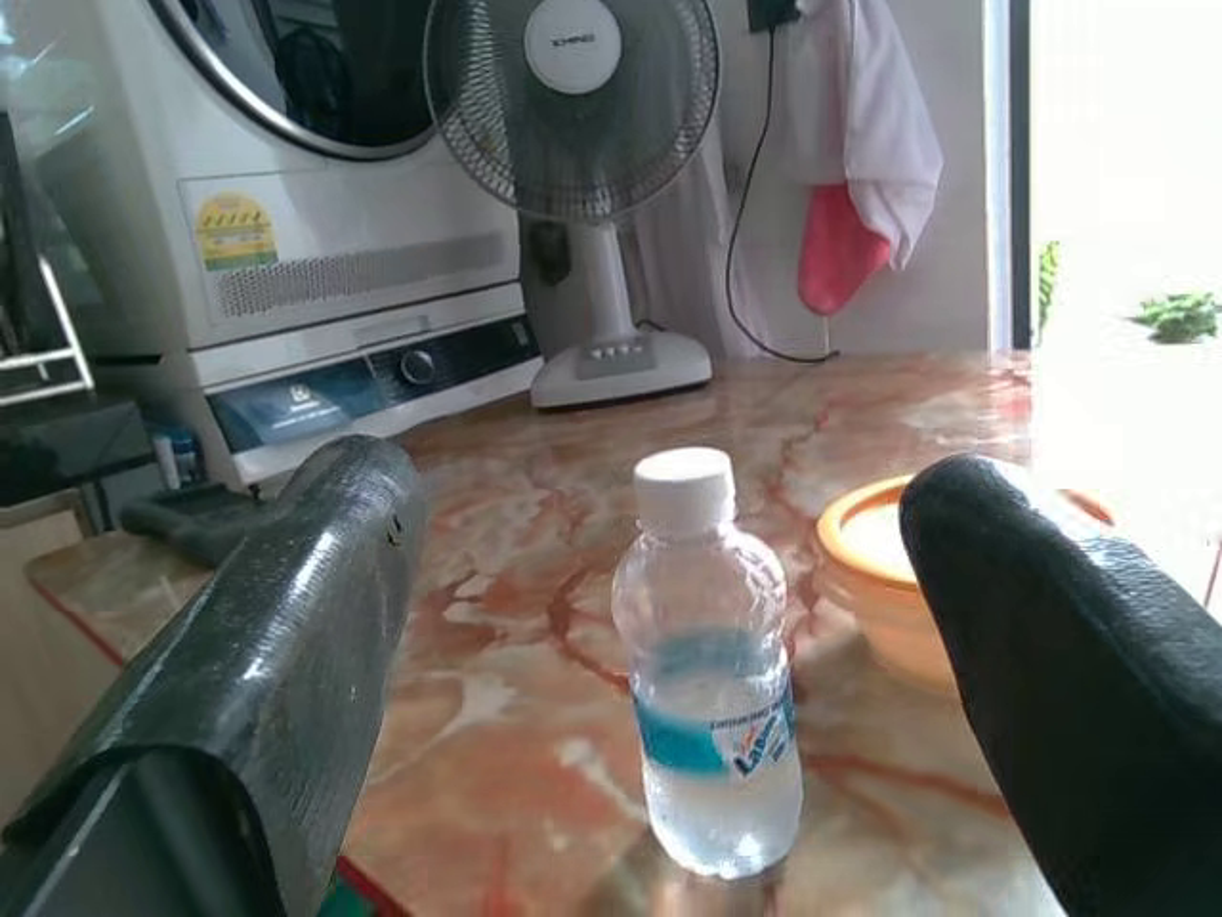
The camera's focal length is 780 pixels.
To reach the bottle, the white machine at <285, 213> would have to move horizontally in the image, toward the right.
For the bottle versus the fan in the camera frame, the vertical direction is down.
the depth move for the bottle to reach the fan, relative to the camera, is farther
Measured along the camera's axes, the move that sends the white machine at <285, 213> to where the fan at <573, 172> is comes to 38 cm to the right, 4 cm up and 3 cm back.
